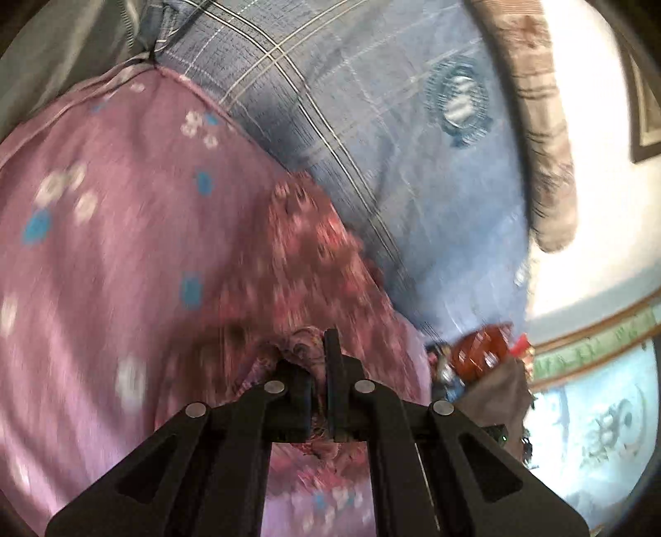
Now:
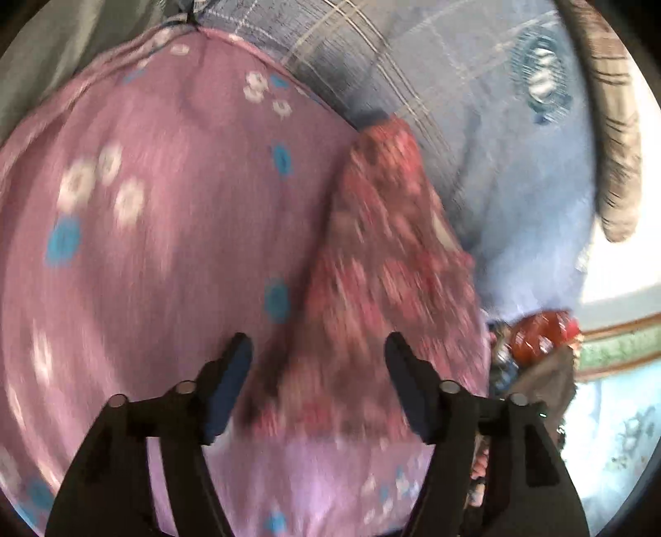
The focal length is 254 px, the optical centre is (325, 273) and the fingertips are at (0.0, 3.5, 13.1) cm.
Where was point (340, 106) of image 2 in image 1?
[265, 141]
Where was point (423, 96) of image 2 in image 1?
[338, 129]
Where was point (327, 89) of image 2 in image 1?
[255, 126]
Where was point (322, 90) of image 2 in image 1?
[251, 127]
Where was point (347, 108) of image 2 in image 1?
[271, 143]
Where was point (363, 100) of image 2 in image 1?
[285, 136]
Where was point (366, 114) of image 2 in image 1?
[287, 148]
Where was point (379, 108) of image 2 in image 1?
[299, 142]
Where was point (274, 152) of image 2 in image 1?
[199, 177]
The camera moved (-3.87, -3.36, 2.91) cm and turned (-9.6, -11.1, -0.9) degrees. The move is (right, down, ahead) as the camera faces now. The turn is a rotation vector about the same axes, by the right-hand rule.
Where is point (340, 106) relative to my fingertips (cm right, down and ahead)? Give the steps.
Same point in image 1: (265, 141)
Lens distortion: too large to triangulate
Estimated depth ≈ 25.3 cm
Right of the camera ≈ 1.7 cm
Down from the camera ≈ -19.9 cm
Offset = (right, down, depth) - fingertips = (1.7, -19.9, 25.3) - (0.0, 3.5, 13.1) = (1.7, -23.4, 12.2) cm
Between the fingers? no
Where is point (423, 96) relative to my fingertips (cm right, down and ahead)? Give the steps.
Same point in image 1: (338, 129)
Lens distortion: too large to triangulate
Estimated depth ≈ 21.4 cm
Right of the camera ≈ 10.7 cm
Down from the camera ≈ -19.6 cm
Offset = (right, down, depth) - fingertips = (10.7, -19.6, 21.4) - (0.0, 3.5, 13.1) = (10.7, -23.1, 8.3) cm
Between the fingers? no
